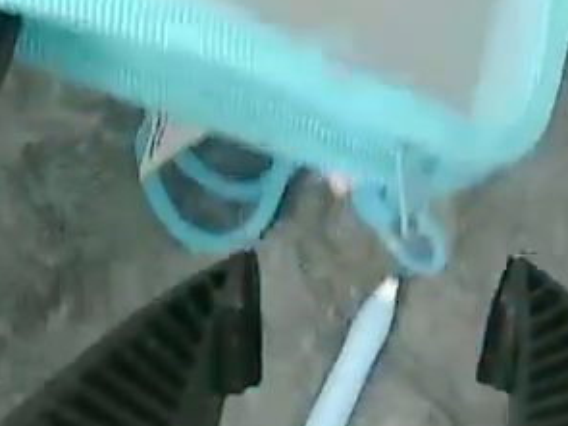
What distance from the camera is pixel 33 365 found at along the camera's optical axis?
27.3 centimetres

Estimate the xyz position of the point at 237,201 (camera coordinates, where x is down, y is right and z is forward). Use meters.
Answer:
(-0.004, -0.014, 0.264)

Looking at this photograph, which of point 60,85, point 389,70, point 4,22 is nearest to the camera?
point 4,22

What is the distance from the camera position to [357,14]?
20.9 cm

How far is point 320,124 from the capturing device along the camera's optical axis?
209mm

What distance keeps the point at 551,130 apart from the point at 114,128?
0.132 meters

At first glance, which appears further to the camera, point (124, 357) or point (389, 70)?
point (389, 70)

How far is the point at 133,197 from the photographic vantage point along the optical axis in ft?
0.867

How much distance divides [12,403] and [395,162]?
5.60 inches

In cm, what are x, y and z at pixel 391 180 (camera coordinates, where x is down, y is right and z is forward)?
(-0.9, 2.9, 22.9)

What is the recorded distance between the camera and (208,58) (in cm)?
18.6

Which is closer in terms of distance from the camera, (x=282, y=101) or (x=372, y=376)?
(x=282, y=101)

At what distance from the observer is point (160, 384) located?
105 mm

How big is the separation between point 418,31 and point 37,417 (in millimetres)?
151

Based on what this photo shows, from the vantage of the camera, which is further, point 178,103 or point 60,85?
point 60,85

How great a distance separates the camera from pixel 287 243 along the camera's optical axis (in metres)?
0.266

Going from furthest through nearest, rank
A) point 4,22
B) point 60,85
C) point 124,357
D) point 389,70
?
1. point 60,85
2. point 389,70
3. point 4,22
4. point 124,357

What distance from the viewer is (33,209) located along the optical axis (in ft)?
0.869

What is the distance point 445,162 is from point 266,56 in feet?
0.190

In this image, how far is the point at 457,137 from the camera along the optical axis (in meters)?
0.215

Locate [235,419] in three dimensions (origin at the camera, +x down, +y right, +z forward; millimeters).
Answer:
(63, -15, 276)

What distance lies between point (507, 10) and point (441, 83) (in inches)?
1.39

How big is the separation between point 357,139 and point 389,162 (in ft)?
0.044
